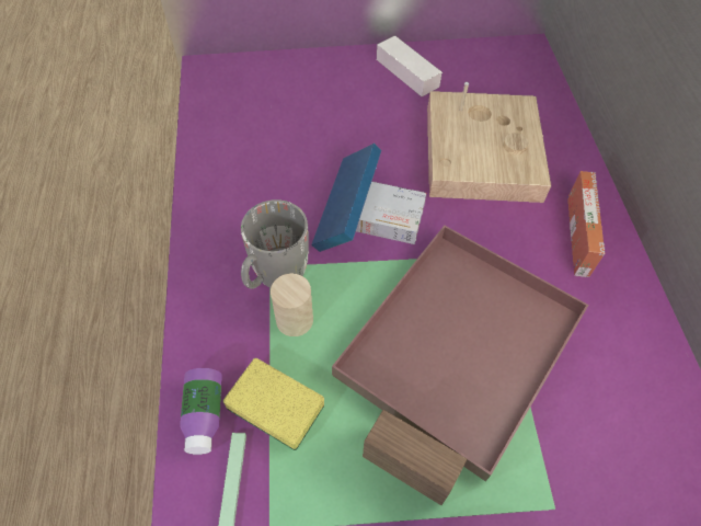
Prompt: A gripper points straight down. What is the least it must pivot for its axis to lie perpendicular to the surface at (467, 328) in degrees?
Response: 0

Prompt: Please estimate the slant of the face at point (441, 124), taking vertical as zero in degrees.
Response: 90

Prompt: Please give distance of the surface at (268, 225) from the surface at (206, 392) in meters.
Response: 0.25

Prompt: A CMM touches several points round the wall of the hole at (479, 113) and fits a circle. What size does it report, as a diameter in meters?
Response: 0.04

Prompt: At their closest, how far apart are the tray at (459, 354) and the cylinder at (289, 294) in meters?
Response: 0.06

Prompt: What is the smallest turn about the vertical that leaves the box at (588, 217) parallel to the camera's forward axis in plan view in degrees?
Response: 7

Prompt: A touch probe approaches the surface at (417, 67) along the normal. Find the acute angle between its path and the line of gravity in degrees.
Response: 1

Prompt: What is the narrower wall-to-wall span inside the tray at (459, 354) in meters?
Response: 0.22

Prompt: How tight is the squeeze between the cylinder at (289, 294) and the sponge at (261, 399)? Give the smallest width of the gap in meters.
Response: 0.06

